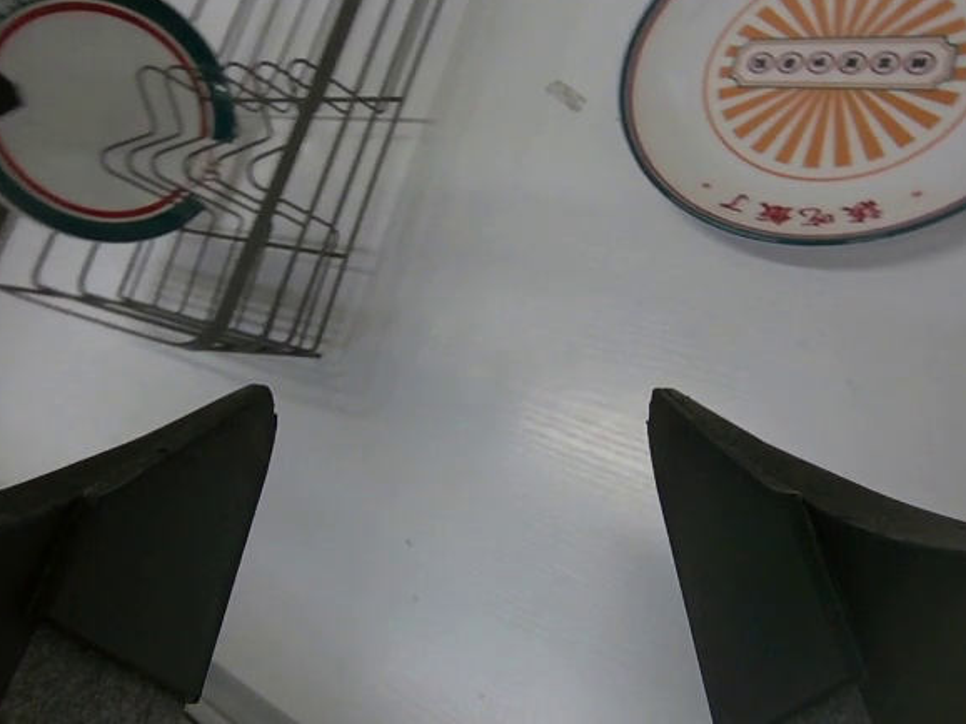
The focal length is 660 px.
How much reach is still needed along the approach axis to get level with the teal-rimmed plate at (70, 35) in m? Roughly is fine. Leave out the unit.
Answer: 0.33
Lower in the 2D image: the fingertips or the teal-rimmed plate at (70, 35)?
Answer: The fingertips
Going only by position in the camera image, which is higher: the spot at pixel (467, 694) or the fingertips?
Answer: The fingertips
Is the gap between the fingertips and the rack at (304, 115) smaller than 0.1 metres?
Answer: Nope
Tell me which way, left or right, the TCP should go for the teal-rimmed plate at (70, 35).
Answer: left
